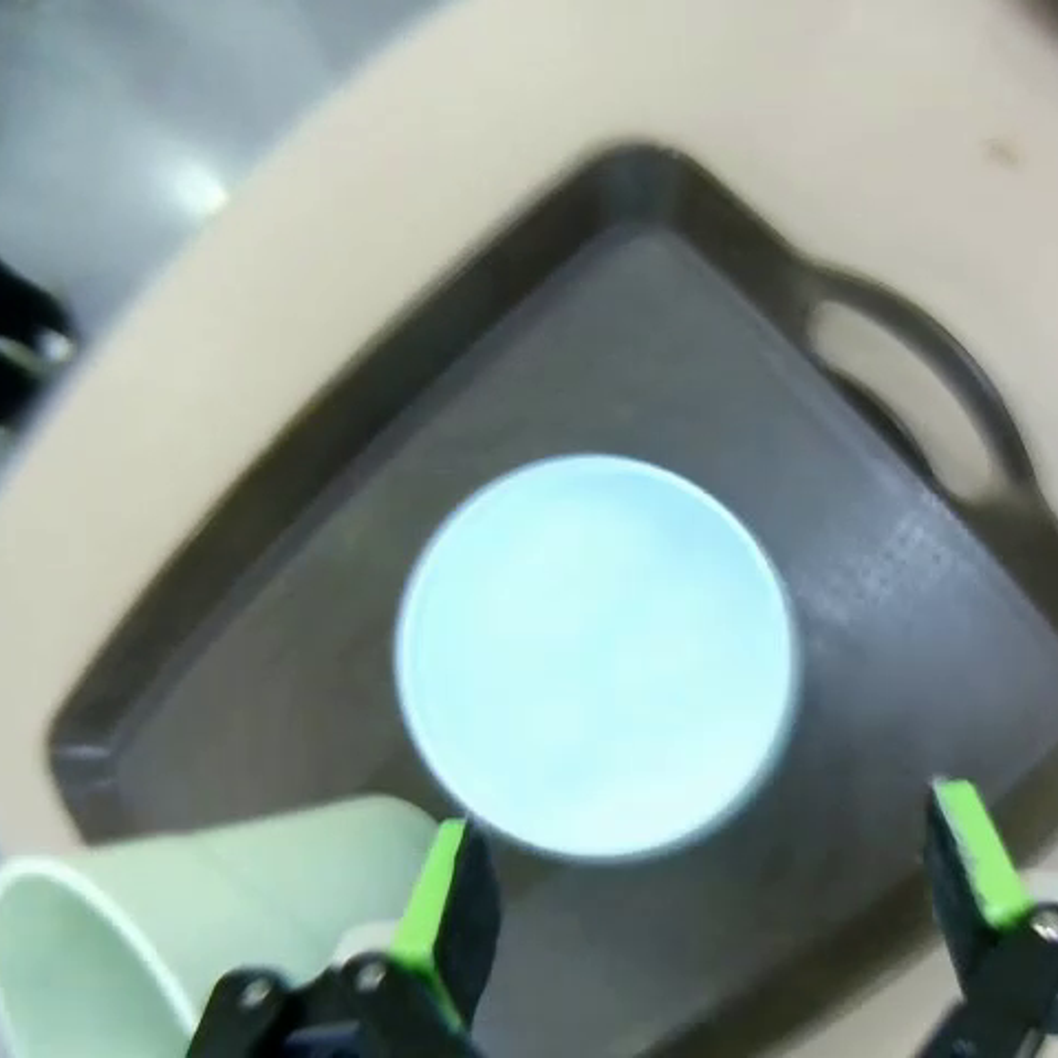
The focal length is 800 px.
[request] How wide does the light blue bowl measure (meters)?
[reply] Around 0.114 m.
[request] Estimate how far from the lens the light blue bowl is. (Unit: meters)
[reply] Around 0.218 m.
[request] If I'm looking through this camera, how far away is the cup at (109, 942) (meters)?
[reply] Around 0.170 m.
